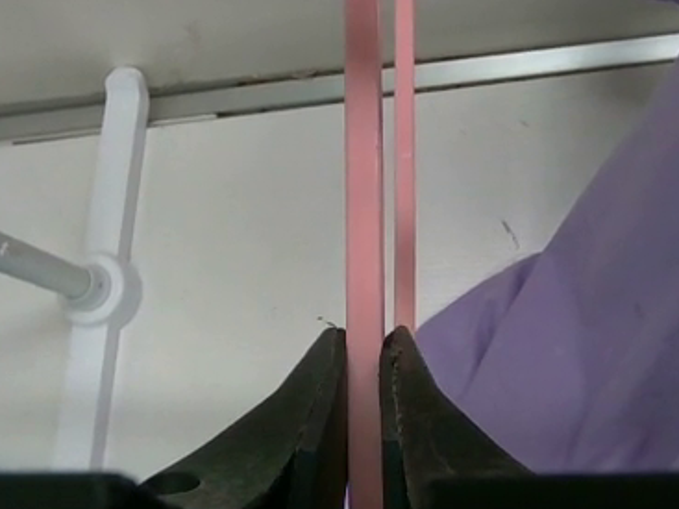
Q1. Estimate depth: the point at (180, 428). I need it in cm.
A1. roughly 55 cm

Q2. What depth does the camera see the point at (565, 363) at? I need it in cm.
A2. roughly 47 cm

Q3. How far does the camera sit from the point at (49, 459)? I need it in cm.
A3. roughly 57 cm

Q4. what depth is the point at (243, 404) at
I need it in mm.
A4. roughly 545 mm

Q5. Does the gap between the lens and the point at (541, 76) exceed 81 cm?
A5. no

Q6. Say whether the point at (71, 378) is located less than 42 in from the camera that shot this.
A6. yes

